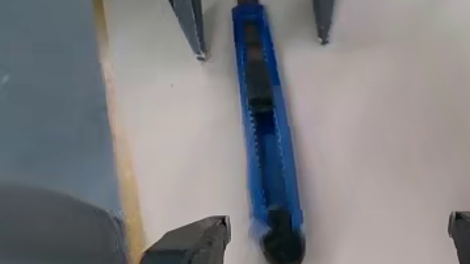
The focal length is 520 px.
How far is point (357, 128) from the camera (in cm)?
18.8
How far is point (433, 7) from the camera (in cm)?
21.7
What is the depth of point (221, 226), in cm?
10.0
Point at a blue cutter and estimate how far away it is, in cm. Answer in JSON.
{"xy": [271, 170], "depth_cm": 17.5}
